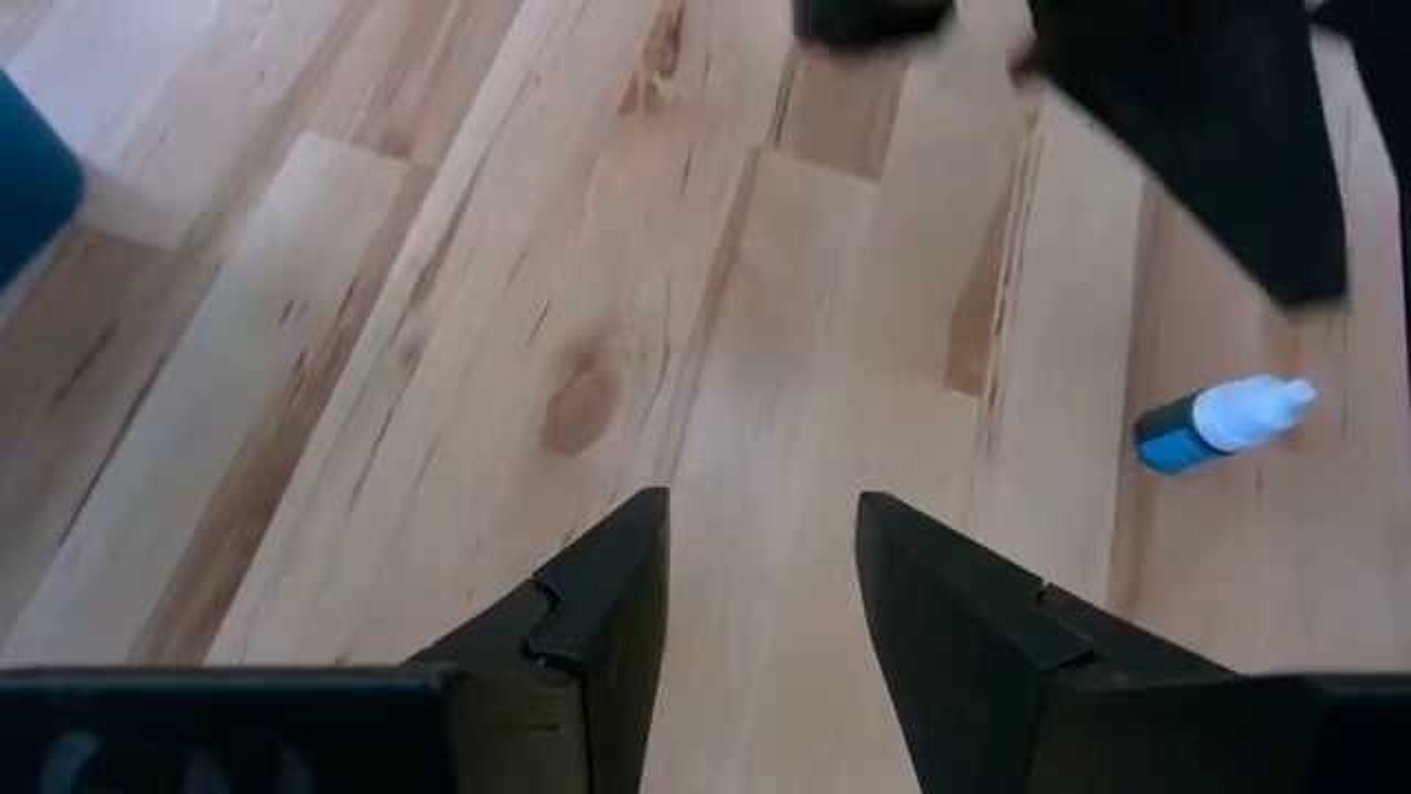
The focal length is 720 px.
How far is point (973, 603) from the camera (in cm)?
7.1
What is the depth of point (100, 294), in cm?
19.4
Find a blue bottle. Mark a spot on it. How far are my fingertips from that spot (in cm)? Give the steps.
Where the fingertips would meet: pixel (776, 528), depth: about 11.0 cm
Blue bottle: pixel (1222, 420), depth: about 18.4 cm
Forward = object depth - fingertip depth = 18.4 - 11.0 = 7.4 cm
Right of the fingertips: about 12.3 cm
Down from the fingertips: about -1.5 cm
Total distance = sqrt(forward^2 + right^2 + down^2) = sqrt(7.4^2 + 12.3^2 + (-1.5)^2) = 14.4 cm
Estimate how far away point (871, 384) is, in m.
0.210
